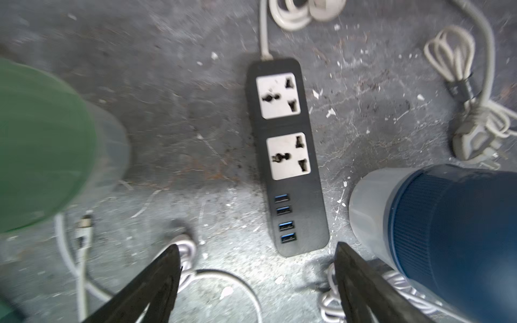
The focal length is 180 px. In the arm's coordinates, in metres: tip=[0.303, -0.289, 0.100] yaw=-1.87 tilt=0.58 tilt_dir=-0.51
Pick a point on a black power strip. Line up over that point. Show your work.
Black power strip: pixel (287, 156)
Going straight down, the gripper lands at: (246, 218)
Error right in the image ≈ 0.033 m
Error up in the image ≈ 0.054 m
Image right, in the arm's axes = (cos(yaw), sin(yaw)) = (cos(-1.87), sin(-1.87)) = (-0.295, -0.956)
Image up, in the arm's axes = (-sin(yaw), cos(yaw)) = (0.956, -0.295)
Move = error right · image right + error up · image up = 0.033 · (-0.295, -0.956) + 0.054 · (0.956, -0.295) = (0.042, -0.047) m
New position = tip + move = (0.303, -0.289) + (0.042, -0.047) = (0.345, -0.336) m
Length of the move = √(0.042² + (-0.047)²) = 0.063 m
Lined up before the move (within 0.02 m)? 0.063 ≥ 0.02, so no
